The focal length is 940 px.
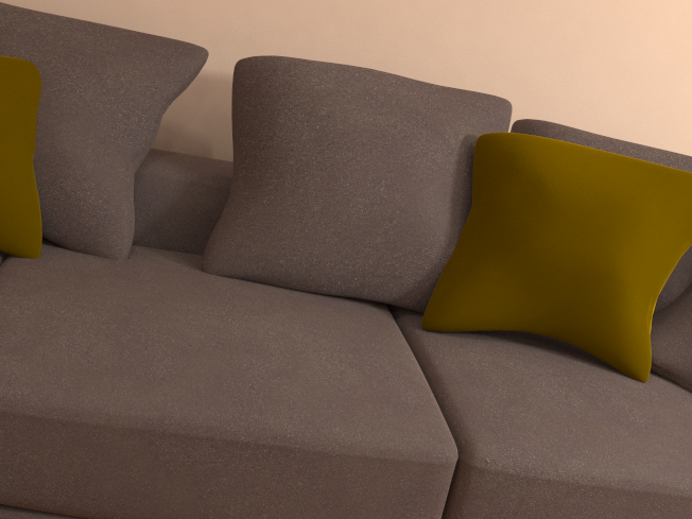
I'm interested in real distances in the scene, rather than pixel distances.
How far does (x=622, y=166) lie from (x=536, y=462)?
35.5 inches

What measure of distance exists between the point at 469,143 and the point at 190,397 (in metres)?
1.15

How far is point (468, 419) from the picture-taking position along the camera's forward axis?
6.21 feet

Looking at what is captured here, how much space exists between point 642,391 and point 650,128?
4.20 feet

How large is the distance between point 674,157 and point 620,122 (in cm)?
55

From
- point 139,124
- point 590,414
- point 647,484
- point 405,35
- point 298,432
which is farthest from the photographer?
point 405,35

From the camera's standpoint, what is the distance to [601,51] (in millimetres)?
3055

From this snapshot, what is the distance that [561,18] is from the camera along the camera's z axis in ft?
9.87

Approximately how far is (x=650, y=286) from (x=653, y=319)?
16 centimetres

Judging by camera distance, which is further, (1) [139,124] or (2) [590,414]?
(1) [139,124]

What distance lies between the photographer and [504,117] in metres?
2.63

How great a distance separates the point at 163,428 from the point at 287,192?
87cm

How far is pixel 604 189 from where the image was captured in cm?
228

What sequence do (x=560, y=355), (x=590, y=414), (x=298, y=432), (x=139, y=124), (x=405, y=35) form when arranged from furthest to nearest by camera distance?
(x=405, y=35), (x=139, y=124), (x=560, y=355), (x=590, y=414), (x=298, y=432)

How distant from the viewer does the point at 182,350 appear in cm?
186

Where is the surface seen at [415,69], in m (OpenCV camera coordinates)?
(0.22, -0.60, 3.00)

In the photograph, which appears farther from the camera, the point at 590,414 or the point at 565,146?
the point at 565,146

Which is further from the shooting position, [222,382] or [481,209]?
[481,209]

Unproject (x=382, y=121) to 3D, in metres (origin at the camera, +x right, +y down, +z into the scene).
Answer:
(0.09, -0.35, 2.42)

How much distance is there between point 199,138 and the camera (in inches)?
117

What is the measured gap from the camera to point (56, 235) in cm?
237

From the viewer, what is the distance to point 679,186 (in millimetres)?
2312

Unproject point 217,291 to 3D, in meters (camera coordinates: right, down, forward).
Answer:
(-0.31, 0.08, 2.24)
